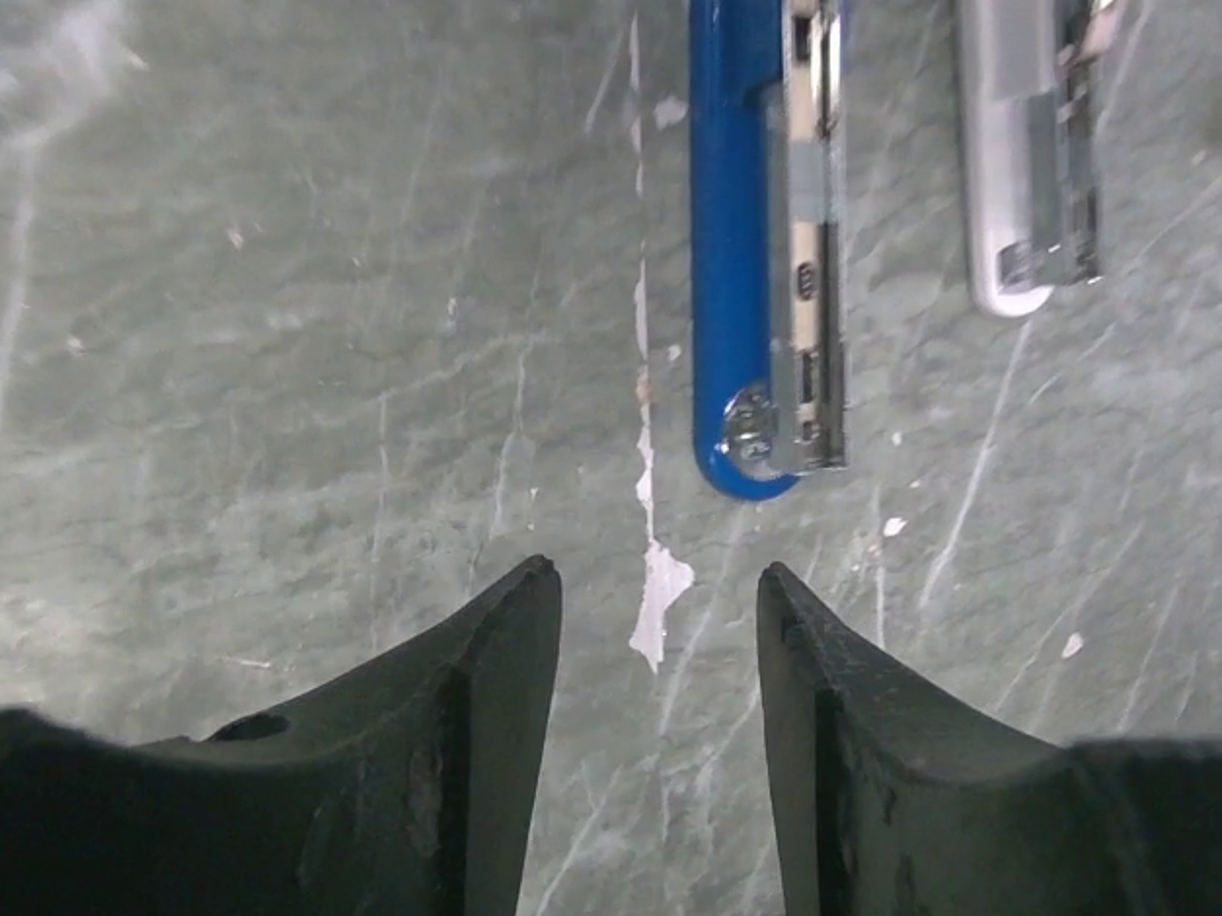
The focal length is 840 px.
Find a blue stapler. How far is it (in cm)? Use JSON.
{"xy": [768, 205], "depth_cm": 20.5}
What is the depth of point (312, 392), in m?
0.191
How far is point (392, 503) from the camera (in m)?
0.204
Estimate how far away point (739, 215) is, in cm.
20.8
